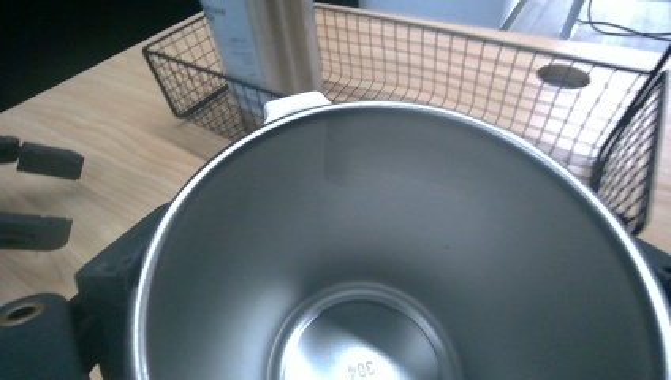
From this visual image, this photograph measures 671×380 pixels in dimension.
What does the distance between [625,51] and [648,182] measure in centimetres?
32.4

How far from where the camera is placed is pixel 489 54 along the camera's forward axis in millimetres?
404

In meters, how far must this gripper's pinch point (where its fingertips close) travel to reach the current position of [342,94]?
0.283

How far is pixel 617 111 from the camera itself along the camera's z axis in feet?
1.021

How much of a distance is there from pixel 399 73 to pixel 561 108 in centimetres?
16.5

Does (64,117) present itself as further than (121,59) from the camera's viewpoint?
No

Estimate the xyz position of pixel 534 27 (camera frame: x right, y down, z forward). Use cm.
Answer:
(106.5, -86.5, 182.5)

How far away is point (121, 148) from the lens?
1.133 ft

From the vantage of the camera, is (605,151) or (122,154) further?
(122,154)

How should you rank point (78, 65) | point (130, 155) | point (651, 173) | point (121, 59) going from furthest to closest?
point (78, 65) → point (121, 59) → point (130, 155) → point (651, 173)

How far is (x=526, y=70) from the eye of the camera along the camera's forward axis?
373 millimetres

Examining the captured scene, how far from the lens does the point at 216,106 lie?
1.236ft

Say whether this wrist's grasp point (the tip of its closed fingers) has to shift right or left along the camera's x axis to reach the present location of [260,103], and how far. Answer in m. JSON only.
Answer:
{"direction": "left", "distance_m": 0.073}

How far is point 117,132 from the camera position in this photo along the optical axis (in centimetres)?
36.5

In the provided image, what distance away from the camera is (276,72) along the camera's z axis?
0.918ft

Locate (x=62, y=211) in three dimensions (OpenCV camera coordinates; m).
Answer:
(-0.233, 0.019, 0.292)

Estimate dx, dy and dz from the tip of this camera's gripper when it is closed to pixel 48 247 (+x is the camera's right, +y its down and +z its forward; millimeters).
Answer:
(-196, 32, 111)

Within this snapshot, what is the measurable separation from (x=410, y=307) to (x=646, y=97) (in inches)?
9.26

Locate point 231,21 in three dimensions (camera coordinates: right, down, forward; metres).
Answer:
(-0.075, -0.122, 0.248)

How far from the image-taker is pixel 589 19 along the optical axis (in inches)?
70.72

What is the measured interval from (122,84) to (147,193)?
22.4 centimetres

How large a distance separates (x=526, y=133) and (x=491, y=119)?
0.033m

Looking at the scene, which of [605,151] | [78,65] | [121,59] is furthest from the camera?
[78,65]

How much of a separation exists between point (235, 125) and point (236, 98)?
4.3 cm

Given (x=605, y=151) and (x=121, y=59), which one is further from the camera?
(x=121, y=59)

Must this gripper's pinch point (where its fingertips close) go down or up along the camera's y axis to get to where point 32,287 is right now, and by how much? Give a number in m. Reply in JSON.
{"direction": "down", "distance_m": 0.063}

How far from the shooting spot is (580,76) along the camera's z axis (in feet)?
1.182
